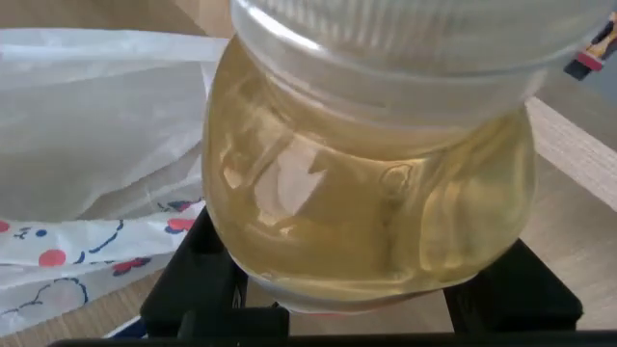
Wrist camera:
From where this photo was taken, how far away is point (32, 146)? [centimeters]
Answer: 28.6 cm
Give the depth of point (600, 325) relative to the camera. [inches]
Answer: 13.6 in
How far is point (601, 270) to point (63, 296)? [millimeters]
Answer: 507 mm
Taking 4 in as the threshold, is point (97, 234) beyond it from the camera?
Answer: yes
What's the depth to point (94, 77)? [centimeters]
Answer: 29.7 cm
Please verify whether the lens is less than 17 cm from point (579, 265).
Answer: no
